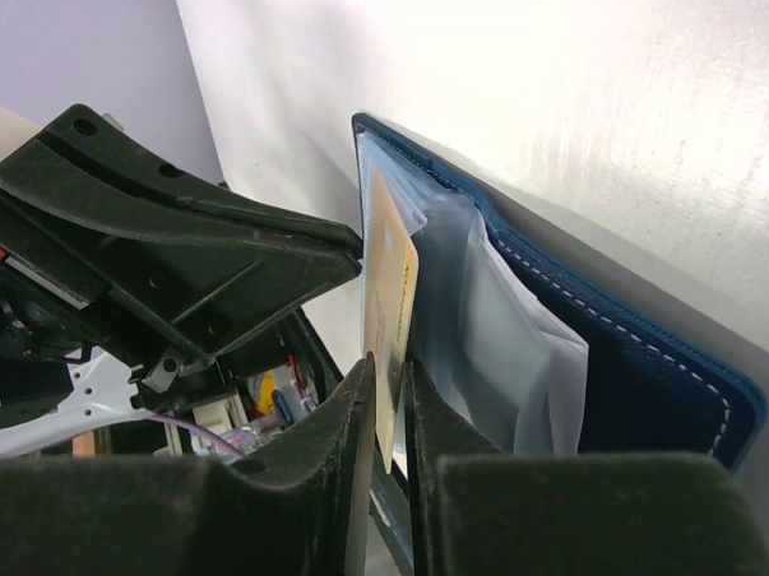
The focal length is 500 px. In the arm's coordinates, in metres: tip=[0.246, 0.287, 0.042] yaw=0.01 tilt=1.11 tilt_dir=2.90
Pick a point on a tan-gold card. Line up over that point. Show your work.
Tan-gold card: pixel (390, 280)
Going straight down, the gripper lands at: (389, 369)
Error right in the picture ≈ -0.010 m
Error up in the picture ≈ 0.023 m
Picture right, in the arm's axes = (cos(yaw), sin(yaw)) = (cos(0.01), sin(0.01)) = (1.000, 0.010)
Picture up, in the arm's axes = (-sin(yaw), cos(yaw)) = (-0.010, 1.000)
Move = error right * picture right + error up * picture up = -0.010 * (1.000, 0.010) + 0.023 * (-0.010, 1.000) = (-0.010, 0.023) m
Goal = tip + move = (0.246, 0.287) + (-0.010, 0.023) = (0.236, 0.310) m
Length of the move = sqrt((-0.010)^2 + 0.023^2) = 0.025 m
Lined up to begin with (within 0.02 m)? 0.025 >= 0.02, so no
